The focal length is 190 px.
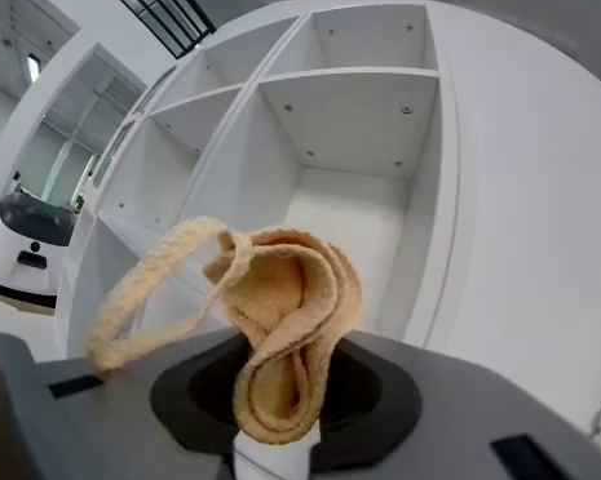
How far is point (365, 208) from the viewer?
0.39m

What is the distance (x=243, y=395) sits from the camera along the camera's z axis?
7.8 centimetres

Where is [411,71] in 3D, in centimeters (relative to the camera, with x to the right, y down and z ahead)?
(13.0, -18.9, 16.2)

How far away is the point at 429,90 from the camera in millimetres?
171

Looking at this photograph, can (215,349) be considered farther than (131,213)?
No

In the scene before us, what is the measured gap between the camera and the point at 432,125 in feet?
0.62

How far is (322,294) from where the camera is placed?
0.286ft

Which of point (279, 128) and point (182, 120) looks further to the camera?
point (182, 120)

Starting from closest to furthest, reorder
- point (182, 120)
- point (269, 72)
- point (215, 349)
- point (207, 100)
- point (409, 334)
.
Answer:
1. point (215, 349)
2. point (409, 334)
3. point (269, 72)
4. point (207, 100)
5. point (182, 120)

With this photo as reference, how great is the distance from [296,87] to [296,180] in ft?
0.74

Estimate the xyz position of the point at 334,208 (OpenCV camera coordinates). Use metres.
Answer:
(0.073, -0.068, 0.414)

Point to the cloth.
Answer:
[277, 325]

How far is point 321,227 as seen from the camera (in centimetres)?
41.4

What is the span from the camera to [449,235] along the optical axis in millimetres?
121

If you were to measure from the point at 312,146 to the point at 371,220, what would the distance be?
0.19 metres

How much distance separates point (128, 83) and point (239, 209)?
228.0cm

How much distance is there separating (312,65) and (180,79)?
424 mm

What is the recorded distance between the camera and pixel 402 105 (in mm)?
208
